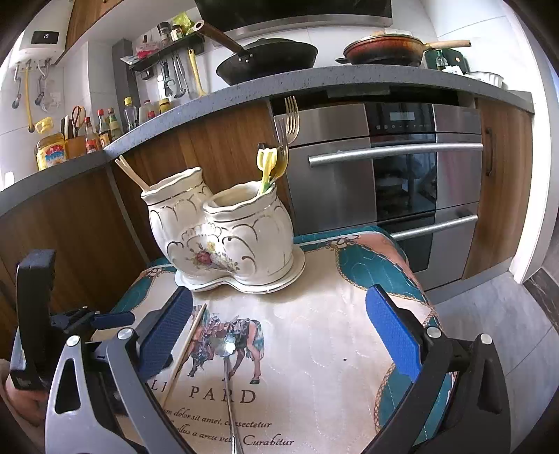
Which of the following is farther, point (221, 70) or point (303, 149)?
point (221, 70)

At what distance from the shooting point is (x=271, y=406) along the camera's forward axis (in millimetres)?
124

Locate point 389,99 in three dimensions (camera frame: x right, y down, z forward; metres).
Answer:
(0.296, -0.343, 0.434)

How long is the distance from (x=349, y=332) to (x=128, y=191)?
0.615m

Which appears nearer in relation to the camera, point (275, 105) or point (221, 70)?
point (275, 105)

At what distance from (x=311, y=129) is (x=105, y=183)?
56.1cm

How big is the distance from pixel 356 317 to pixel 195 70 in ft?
3.631

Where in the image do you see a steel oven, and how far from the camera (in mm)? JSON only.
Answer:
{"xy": [395, 174], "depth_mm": 446}

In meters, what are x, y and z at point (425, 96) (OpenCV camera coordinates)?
(0.408, -0.362, 0.398)

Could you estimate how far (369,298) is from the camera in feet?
0.342

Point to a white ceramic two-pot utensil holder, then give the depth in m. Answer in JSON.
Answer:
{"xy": [227, 241], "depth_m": 0.205}

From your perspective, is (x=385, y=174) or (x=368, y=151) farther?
(x=385, y=174)

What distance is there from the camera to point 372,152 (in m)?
0.387

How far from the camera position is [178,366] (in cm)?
17.0

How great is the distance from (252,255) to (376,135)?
0.394m

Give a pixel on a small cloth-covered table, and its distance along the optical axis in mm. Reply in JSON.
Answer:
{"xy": [332, 335], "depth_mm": 175}

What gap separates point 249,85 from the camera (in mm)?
355

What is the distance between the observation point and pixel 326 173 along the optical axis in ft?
1.505

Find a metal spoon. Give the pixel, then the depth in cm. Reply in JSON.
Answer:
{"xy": [229, 381], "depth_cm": 15.2}

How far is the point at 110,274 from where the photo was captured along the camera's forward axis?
1.411ft

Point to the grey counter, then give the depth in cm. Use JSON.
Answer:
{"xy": [314, 80], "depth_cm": 34.4}

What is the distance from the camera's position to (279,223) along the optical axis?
0.218 meters
